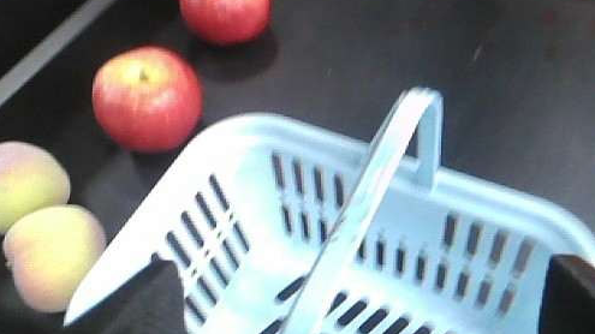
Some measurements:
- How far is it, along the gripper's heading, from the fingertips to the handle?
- 11.9 cm
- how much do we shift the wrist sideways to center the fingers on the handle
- left 0.1 cm
